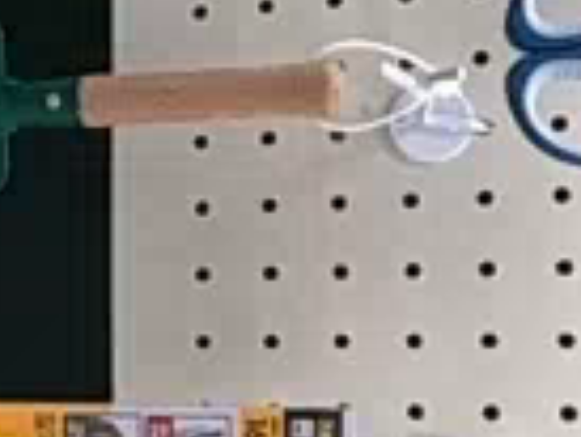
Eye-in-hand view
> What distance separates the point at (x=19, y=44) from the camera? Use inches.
18.5
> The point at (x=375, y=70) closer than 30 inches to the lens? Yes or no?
Yes.
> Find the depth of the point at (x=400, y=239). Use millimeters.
407
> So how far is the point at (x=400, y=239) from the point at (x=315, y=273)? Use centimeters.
3.8
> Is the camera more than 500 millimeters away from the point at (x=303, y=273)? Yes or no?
No.
